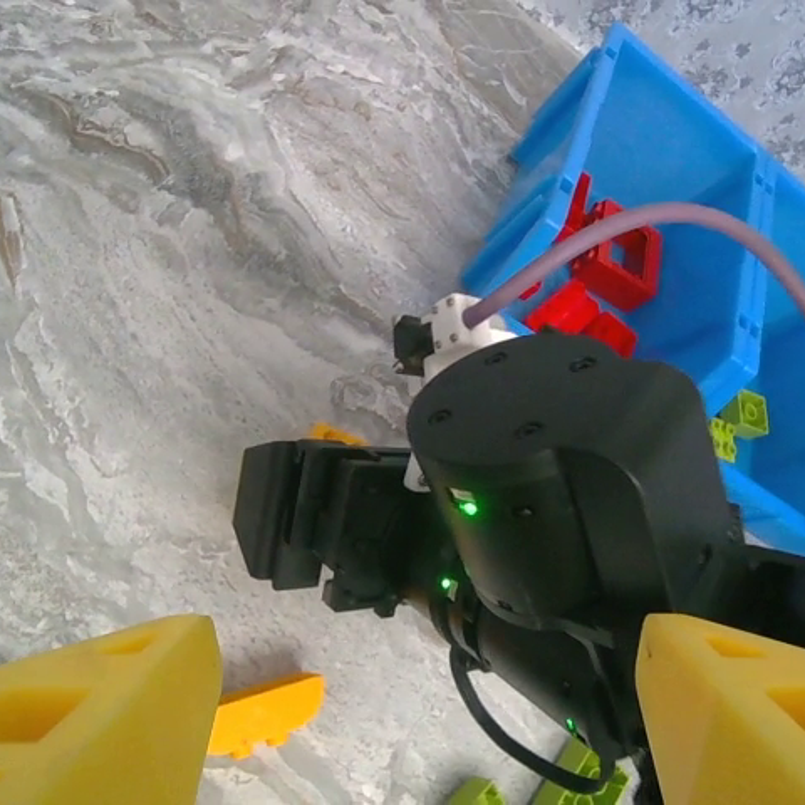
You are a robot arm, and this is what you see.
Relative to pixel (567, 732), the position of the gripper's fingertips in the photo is higher.
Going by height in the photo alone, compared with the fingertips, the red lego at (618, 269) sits higher.
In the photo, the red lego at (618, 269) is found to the right of the gripper.
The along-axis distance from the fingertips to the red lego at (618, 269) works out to 41.2 cm.
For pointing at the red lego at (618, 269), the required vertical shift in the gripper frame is down.
